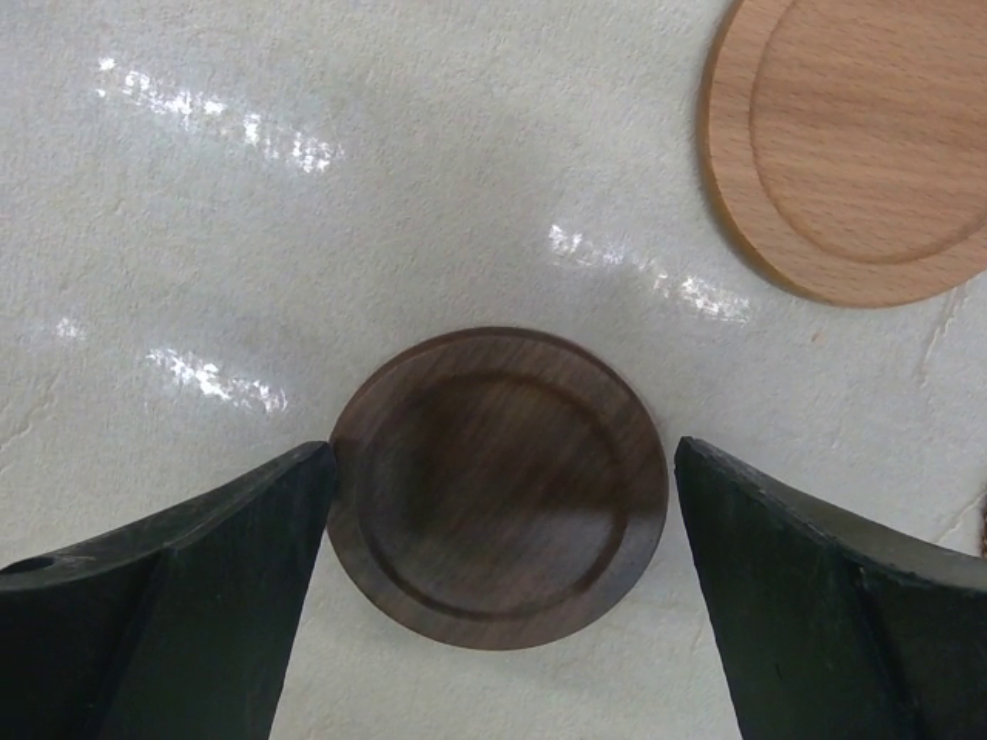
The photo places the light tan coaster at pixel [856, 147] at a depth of 14.0 cm.
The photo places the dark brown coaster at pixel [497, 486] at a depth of 15.6 cm.
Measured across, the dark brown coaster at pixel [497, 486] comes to 8.5 cm.
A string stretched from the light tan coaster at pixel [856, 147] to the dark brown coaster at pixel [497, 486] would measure 11.8 cm.
